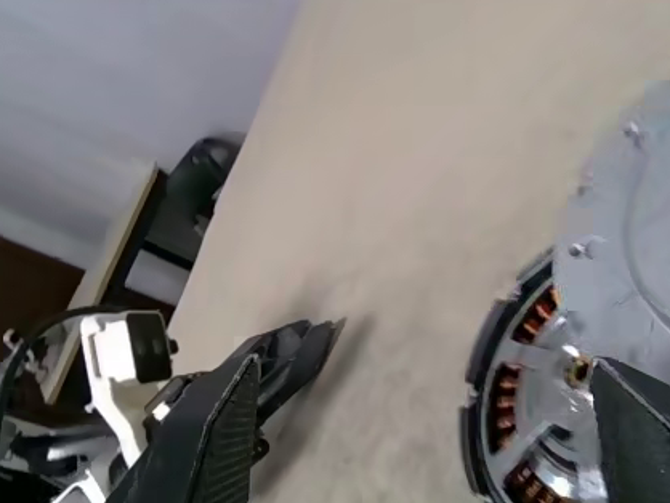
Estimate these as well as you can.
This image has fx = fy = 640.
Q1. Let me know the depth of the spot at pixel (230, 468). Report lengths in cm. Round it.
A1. Its depth is about 8 cm.

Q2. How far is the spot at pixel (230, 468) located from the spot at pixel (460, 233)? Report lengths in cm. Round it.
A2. Looks like 22 cm.

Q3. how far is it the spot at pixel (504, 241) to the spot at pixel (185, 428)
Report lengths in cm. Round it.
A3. About 20 cm.

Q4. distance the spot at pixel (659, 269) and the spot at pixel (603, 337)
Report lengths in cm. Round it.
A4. Just about 2 cm.

